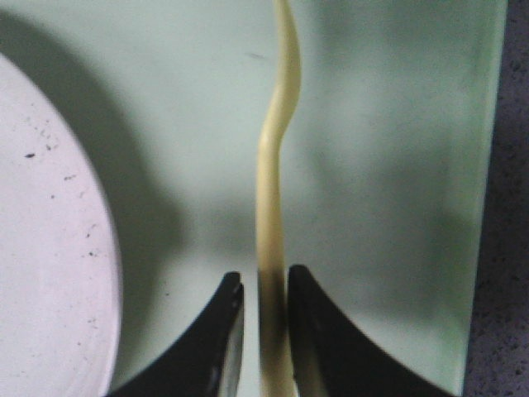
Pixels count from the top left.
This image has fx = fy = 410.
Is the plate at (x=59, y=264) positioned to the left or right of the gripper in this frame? left
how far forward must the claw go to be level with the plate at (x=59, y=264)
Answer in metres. 0.04
